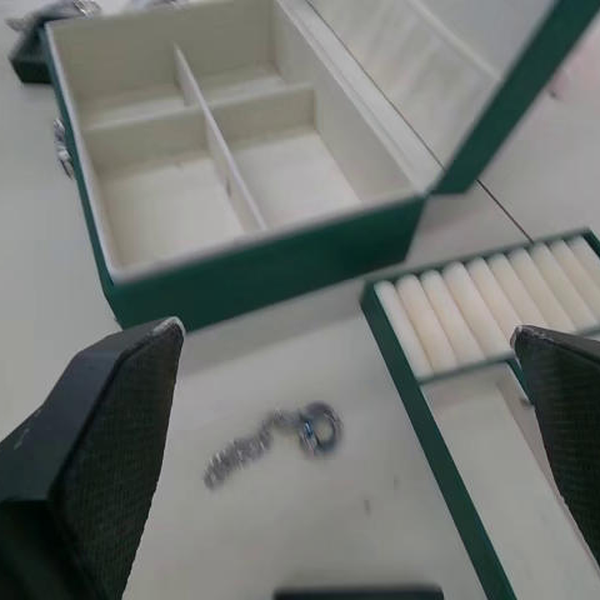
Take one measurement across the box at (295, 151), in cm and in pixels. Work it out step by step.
True size ≈ 21.5 cm
Edge pixels: (77, 183), (518, 119)
Size in pixels = √((518 − 77)² + (183 − 119)²) = 446 px
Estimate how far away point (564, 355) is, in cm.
8.3
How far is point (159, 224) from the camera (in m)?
0.296
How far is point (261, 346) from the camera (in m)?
0.262
